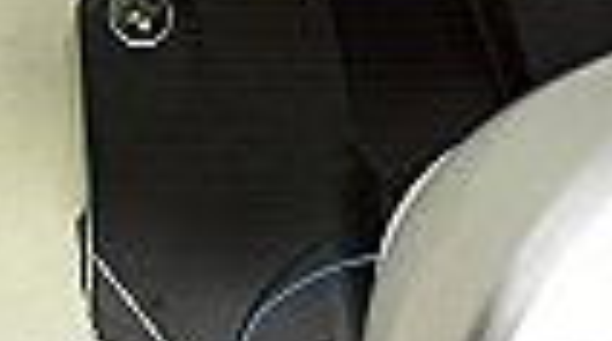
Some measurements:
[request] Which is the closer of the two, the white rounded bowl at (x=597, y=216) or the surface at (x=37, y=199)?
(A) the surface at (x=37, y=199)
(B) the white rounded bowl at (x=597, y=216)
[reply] (B)
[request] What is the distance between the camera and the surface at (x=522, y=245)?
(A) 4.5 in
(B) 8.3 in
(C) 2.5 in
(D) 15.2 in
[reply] (B)
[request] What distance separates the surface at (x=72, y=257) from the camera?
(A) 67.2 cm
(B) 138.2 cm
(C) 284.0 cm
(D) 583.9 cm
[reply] (A)
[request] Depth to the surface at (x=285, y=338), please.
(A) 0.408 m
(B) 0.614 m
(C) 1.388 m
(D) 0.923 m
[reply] (A)
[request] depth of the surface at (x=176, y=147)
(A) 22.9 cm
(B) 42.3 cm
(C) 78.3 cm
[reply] (B)
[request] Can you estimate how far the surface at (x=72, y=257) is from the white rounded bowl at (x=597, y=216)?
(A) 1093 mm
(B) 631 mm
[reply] (B)
